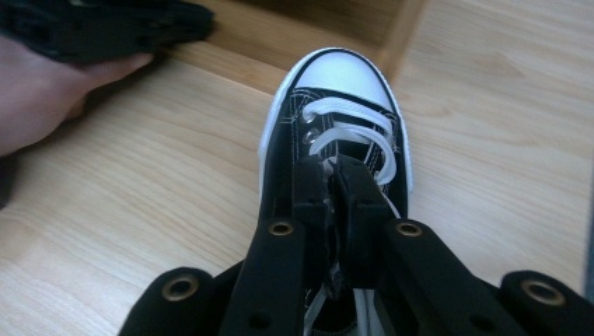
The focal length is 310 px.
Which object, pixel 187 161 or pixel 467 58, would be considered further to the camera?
pixel 467 58

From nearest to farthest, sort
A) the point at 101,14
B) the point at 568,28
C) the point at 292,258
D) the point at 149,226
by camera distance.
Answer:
the point at 292,258 → the point at 101,14 → the point at 149,226 → the point at 568,28

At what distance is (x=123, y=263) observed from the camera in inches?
7.73

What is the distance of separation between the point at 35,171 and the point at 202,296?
0.801 ft

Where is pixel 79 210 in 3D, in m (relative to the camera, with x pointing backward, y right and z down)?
(-0.211, -0.152, 0.030)

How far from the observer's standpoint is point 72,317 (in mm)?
184

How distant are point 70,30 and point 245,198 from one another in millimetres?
140

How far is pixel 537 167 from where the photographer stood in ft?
0.724

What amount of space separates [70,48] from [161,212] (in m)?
0.112

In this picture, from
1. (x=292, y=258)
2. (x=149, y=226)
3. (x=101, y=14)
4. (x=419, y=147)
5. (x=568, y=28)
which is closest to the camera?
(x=292, y=258)

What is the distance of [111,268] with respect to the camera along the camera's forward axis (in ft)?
0.641

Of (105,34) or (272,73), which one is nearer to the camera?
(105,34)

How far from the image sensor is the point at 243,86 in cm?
25.3

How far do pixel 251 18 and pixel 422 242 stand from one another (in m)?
0.274

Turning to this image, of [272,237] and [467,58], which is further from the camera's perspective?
[467,58]

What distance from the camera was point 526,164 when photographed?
0.727ft

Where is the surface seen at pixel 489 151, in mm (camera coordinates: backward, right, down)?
(-226, 144, -12)

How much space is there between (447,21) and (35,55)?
12.58 inches

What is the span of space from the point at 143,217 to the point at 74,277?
0.054 m

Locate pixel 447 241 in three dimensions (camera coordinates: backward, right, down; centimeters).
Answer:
(-20.0, 10.0, 4.9)

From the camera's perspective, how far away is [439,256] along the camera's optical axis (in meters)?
0.062

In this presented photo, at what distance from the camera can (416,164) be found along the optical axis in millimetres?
222

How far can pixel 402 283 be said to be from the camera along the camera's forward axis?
0.060 m
